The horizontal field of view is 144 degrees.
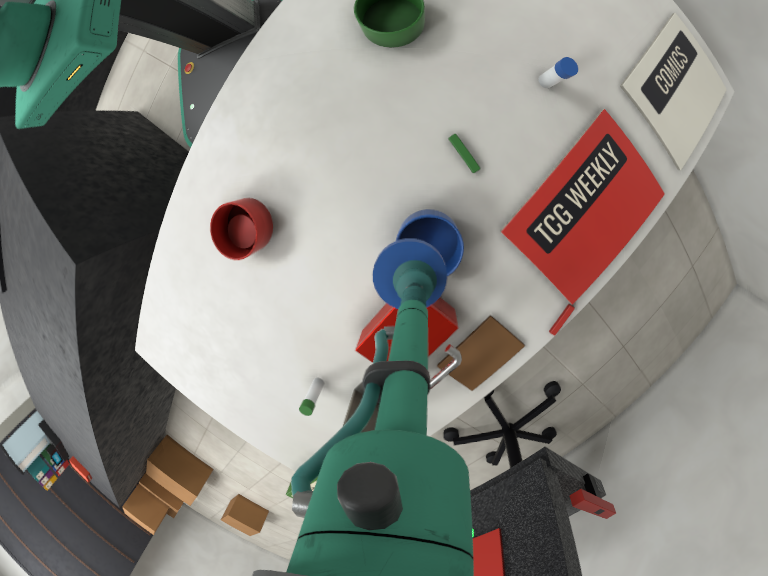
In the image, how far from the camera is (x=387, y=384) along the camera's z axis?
4.44 inches

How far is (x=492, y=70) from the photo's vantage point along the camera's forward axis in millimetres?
329

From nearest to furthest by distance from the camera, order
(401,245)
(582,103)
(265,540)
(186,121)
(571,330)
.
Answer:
(401,245)
(582,103)
(186,121)
(571,330)
(265,540)

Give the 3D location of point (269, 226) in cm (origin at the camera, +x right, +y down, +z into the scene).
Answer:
(-17.7, -9.5, 44.5)

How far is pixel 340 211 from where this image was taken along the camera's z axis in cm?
43.6

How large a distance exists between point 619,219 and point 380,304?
41.1 centimetres

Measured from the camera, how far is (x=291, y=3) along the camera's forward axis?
0.310 meters

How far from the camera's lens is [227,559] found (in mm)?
2691

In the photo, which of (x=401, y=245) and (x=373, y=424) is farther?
(x=373, y=424)

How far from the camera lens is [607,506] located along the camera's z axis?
743 mm

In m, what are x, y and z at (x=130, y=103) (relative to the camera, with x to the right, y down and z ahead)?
(-1.388, -1.010, 1.046)

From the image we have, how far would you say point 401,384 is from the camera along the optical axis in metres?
0.108

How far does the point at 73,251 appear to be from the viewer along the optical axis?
0.434 m

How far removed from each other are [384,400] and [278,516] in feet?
11.330

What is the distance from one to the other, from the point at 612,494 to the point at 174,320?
2113 millimetres

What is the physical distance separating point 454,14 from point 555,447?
2135 mm

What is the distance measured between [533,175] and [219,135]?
1.602 feet

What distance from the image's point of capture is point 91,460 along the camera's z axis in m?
1.041

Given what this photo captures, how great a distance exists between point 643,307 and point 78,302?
2.155 meters

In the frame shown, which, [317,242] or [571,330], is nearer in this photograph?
[317,242]

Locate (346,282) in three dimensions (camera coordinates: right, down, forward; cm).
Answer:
(-5.9, -0.9, 47.8)

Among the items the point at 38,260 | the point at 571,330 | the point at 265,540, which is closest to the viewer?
the point at 38,260
